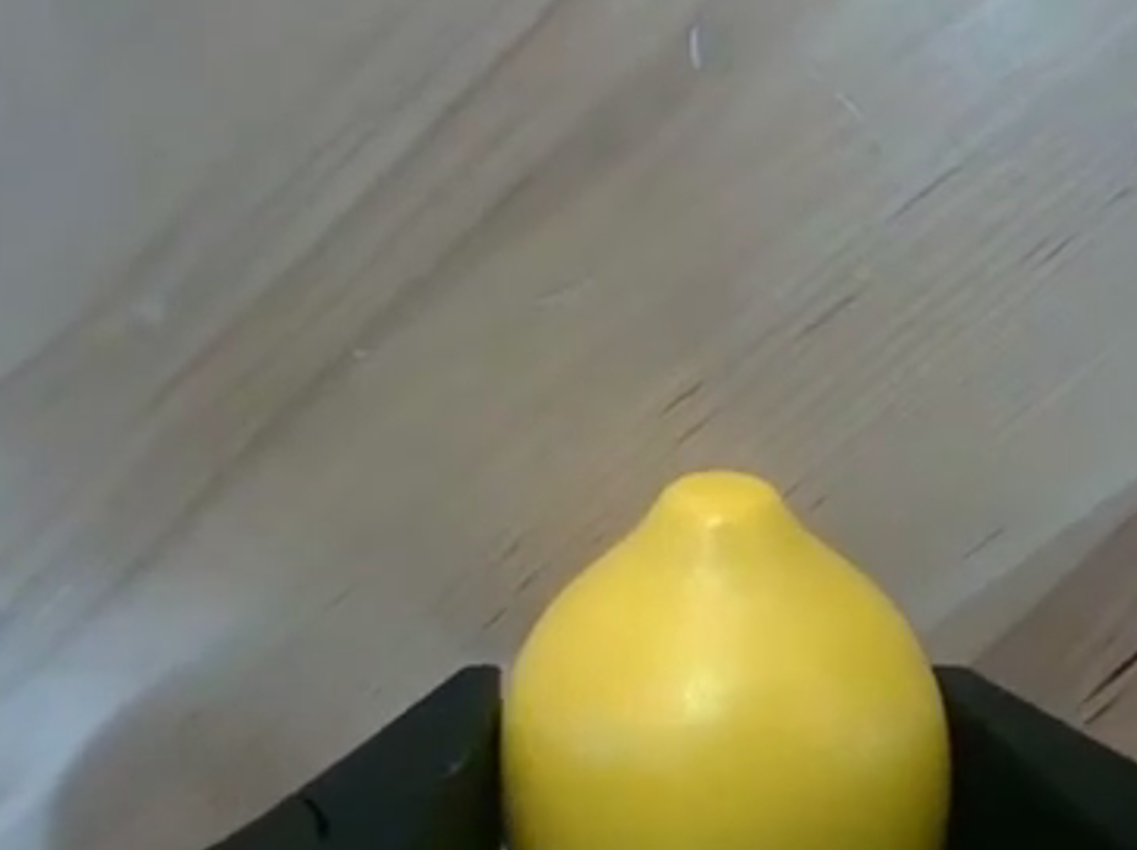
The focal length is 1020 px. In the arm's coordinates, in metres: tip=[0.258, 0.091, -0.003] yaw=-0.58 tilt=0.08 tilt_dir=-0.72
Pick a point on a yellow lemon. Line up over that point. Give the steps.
Yellow lemon: at (725, 753)
Where the gripper would land: (735, 722)
Offset right in the image ≈ -0.005 m
Offset up in the image ≈ 0.011 m (measured in the arm's xy plane; from this camera angle, the point appears below the landing spot)
Image right, in the arm's axes = (cos(yaw), sin(yaw)) = (cos(-0.58), sin(-0.58)) = (0.836, -0.548)
Image up, in the arm's axes = (-sin(yaw), cos(yaw)) = (0.548, 0.836)
Move = offset right × image right + offset up × image up = -0.005 × (0.836, -0.548) + 0.011 × (0.548, 0.836) = (0.002, 0.012) m
Target = tip + move = (0.258, 0.091) + (0.002, 0.012) = (0.260, 0.103) m
Length of the move = √(0.002² + 0.012²) = 0.012 m
Lined up already (within 0.02 m)? 0.012 < 0.02, so yes
